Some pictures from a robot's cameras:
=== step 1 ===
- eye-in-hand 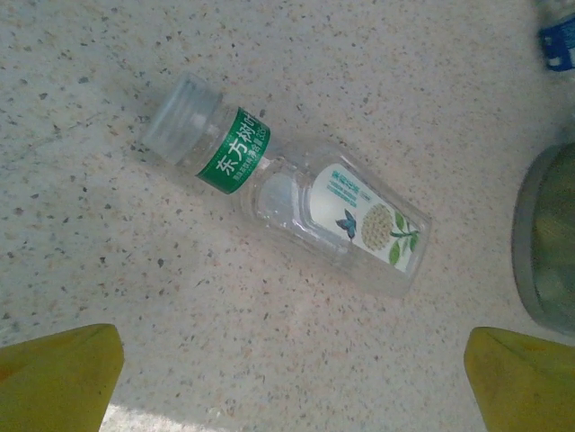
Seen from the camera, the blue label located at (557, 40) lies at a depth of 14 inches.
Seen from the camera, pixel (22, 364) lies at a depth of 3 inches.
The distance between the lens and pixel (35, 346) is 3 inches.
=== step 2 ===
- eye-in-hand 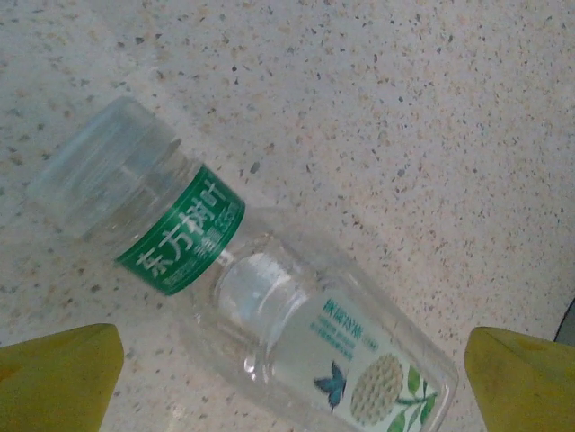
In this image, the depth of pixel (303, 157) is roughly 6 inches.
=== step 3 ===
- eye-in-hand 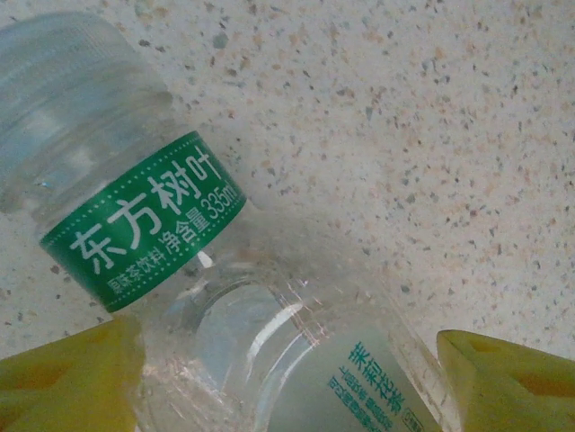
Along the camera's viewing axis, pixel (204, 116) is 4 inches out.
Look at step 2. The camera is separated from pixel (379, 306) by 5 inches.
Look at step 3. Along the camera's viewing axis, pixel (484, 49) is 5 inches out.
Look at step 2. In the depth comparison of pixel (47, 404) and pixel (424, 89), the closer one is pixel (47, 404).
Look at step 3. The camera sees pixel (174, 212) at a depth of 3 inches.
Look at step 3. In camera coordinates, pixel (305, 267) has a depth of 5 inches.
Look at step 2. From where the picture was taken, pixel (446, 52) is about 8 inches away.
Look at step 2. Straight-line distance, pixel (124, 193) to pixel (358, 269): 5 inches.
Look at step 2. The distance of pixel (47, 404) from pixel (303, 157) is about 5 inches.
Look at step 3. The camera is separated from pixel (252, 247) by 5 inches.
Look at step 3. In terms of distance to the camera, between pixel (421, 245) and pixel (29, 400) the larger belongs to pixel (421, 245).
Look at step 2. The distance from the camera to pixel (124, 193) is 3 inches.
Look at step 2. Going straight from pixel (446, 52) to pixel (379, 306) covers 6 inches.
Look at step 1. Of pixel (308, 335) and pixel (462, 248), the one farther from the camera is pixel (462, 248).
